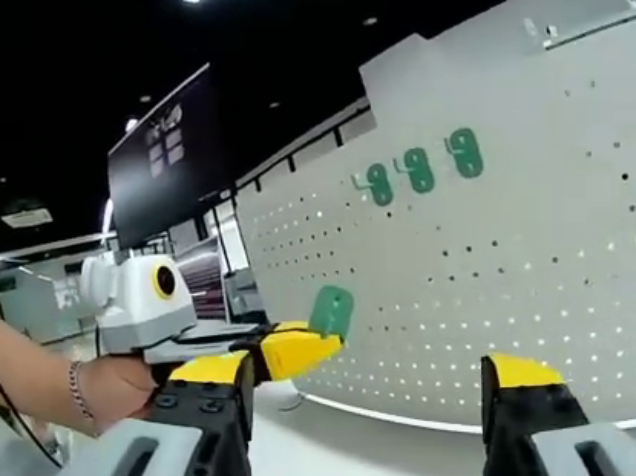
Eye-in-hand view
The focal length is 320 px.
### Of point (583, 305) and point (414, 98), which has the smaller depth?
point (583, 305)

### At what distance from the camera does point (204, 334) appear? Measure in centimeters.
23.5 cm

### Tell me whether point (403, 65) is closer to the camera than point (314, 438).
no

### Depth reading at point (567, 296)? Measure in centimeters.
21.3 cm

